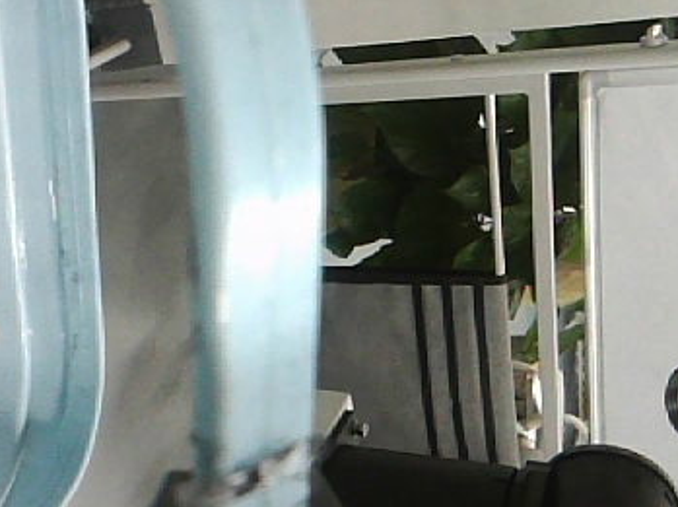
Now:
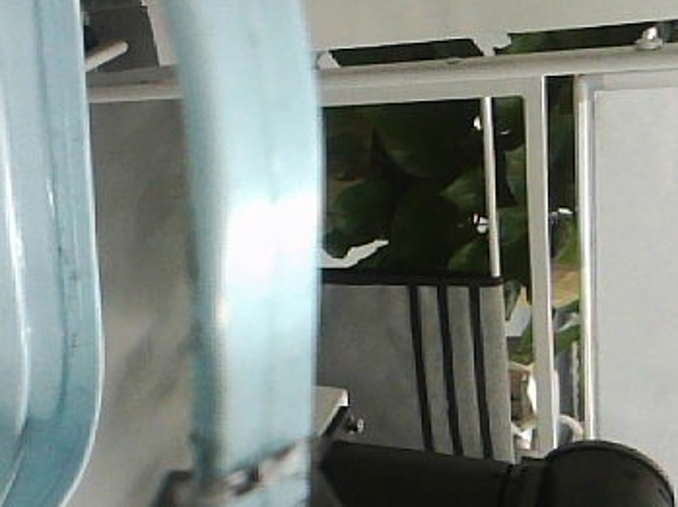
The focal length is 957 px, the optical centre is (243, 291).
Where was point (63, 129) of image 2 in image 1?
[61, 125]
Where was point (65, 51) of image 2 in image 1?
[68, 51]
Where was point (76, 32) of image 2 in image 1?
[80, 31]
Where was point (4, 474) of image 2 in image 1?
[2, 475]
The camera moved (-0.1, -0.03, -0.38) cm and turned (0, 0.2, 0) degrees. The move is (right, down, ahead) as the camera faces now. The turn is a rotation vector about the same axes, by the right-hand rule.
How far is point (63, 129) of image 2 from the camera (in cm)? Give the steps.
Match in image 1: (61, 125)
Lens distortion: small
Without the rotation = (61, 125) rotated by (0, -0.2, 0) degrees = (58, 125)
Parallax in x = 58 - 63 = -5 px, too small to triangulate
Depth: about 29.4 cm
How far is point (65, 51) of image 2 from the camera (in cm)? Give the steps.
Match in image 1: (68, 51)
Lens distortion: small
Without the rotation = (68, 51) rotated by (0, -0.2, 0) degrees = (65, 51)
Parallax in x = 65 - 65 = 0 px, too small to triangulate
Depth: about 28.5 cm
